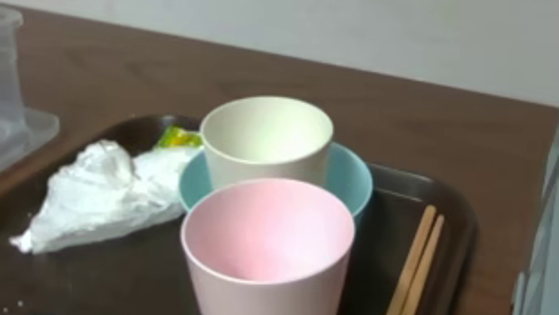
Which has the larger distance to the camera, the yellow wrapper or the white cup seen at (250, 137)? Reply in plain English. Comparing how far the yellow wrapper and the white cup seen at (250, 137) are from the camera, the farther is the yellow wrapper.
